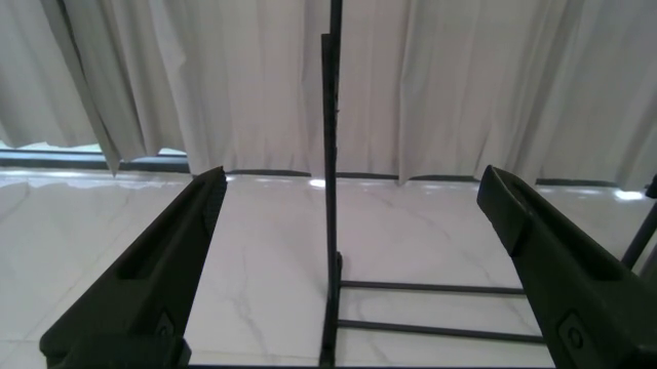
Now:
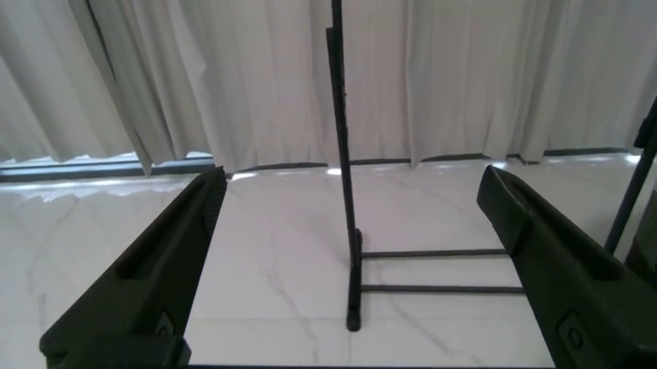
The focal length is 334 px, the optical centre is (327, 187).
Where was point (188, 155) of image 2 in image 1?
[160, 152]
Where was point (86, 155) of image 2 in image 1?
[45, 142]
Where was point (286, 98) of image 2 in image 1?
[272, 101]
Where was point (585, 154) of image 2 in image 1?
[576, 185]
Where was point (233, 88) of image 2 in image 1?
[215, 85]
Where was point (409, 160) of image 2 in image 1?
[396, 177]
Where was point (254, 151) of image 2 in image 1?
[232, 153]
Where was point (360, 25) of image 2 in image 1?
[358, 30]
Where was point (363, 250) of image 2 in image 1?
[343, 277]
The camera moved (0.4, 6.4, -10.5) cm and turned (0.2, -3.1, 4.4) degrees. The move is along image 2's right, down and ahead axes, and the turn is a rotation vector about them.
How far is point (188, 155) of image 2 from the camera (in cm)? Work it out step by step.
Same point in image 1: (160, 152)
Lens distortion: small
Corrected for the turn = (160, 152) rotated by (-0.2, 3.1, -4.4) degrees = (180, 166)
Disparity in y = 166 - 155 = 11 px
Pixels from centre = 166 - 187 = -21 px
Depth = (focal length * move down - pixels from centre * move ahead) / disparity = (334 * 6.4 - (-21) * (-10.5)) / 11 = (2137.6 - 220.5) / 11 = 1917.1 / 11 = 174.3 cm
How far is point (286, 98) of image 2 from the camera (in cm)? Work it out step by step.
Same point in image 1: (272, 101)
Lens distortion: small
Corrected for the turn = (272, 101) rotated by (-0.2, 3.1, -4.4) degrees = (284, 107)
Disparity in y = 107 - 98 = 9 px, too small to triangulate
Estimated depth ≈ 154.5 cm
